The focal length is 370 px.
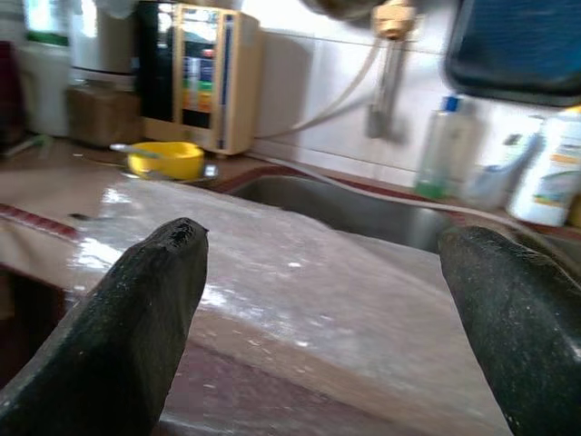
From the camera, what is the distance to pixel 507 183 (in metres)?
0.69

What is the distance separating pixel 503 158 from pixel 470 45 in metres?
0.21

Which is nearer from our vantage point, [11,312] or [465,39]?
[11,312]

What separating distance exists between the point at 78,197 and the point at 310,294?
1.183 feet

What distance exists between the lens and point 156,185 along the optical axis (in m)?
0.46

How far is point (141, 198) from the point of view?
43.5 cm

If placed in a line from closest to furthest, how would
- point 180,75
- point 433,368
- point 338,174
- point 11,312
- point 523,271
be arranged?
1. point 523,271
2. point 433,368
3. point 11,312
4. point 180,75
5. point 338,174

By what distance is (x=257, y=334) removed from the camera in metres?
0.31

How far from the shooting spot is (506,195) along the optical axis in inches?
28.11

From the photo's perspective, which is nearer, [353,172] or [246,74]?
[246,74]

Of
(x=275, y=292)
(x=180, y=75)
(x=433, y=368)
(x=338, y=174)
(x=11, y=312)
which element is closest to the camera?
(x=433, y=368)

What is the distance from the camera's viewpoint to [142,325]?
0.06m

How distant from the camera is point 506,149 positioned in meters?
0.64

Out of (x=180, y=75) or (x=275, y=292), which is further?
(x=180, y=75)

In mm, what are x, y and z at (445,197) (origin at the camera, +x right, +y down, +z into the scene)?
(324, -29, 751)

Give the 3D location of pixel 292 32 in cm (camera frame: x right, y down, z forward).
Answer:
(0.7, -39.3, 79.3)

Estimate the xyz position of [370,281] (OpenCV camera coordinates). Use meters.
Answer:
(0.076, 0.065, 0.340)

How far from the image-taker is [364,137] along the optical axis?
0.81 metres

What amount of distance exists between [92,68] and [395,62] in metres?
0.60

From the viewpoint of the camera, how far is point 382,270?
0.36 m

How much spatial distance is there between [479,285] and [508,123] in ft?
2.49

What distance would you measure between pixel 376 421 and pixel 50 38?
2.782 feet
